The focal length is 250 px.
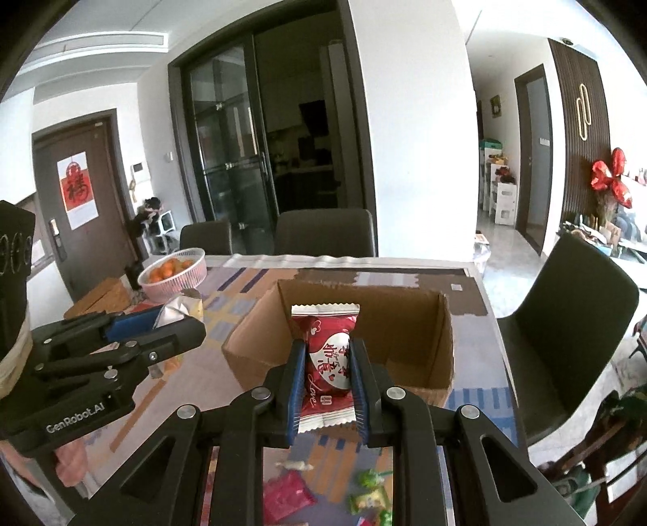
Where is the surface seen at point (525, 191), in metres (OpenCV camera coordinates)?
(2.605, -1.145, 2.358)

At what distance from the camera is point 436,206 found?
4.109 feet

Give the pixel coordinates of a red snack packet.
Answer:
(328, 364)

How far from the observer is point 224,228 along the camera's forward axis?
927mm

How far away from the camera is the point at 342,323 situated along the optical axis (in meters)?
0.123

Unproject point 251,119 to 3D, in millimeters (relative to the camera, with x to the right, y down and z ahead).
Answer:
(-524, -1102, 1411)

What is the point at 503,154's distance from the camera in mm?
2683

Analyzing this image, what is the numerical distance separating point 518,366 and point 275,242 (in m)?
0.919

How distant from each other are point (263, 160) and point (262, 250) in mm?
739

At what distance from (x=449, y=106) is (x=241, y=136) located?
137.8cm

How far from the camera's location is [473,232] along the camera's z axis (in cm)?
125.2

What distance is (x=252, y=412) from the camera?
0.067m

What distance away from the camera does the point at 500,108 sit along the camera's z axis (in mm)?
2377

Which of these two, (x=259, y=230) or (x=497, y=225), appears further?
(x=497, y=225)

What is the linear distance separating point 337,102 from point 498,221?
2783 millimetres

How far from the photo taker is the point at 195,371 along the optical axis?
0.399m

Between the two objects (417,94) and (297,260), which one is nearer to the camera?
(297,260)
